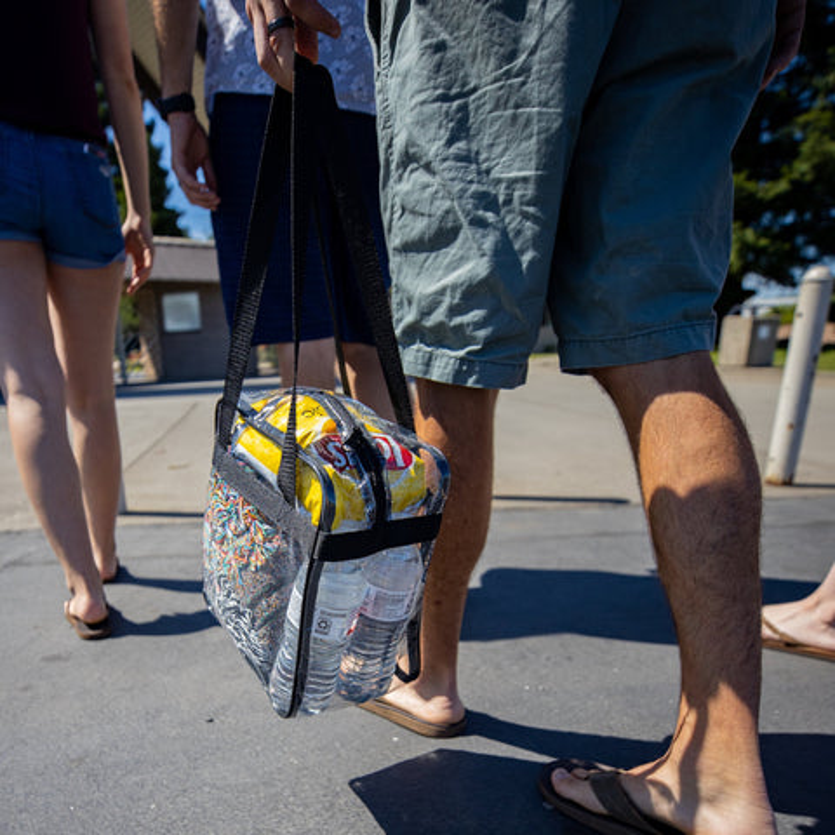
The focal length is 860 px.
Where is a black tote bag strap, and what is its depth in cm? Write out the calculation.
Pixel: (355, 232)
Opposite edges: (289, 500), (313, 65)
Span in the image = √((313 - 289)² + (500 - 65)²) = 436 px
Actual span ≈ 48.0 cm
Distance from the camera = focal length × actual span / span in the image = 860 × 48.0 / 436 = 94.7 cm
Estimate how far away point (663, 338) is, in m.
0.900
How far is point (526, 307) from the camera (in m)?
0.934
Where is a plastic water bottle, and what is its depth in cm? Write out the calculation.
Pixel: (381, 621)
Opposite edges: (357, 701), (407, 545)
Span in the image = √((407 - 357)² + (701 - 545)²) = 164 px
Actual span ≈ 16.6 cm
Distance from the camera = focal length × actual span / span in the image = 860 × 16.6 / 164 = 87.0 cm
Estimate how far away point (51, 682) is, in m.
1.170
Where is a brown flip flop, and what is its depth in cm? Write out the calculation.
Pixel: (414, 721)
Opposite edges: (359, 705), (461, 733)
Span in the image = √((461 - 359)² + (733 - 705)²) = 106 px
Actual span ≈ 13.2 cm
Distance from the camera = focal length × actual span / span in the image = 860 × 13.2 / 106 = 107.1 cm
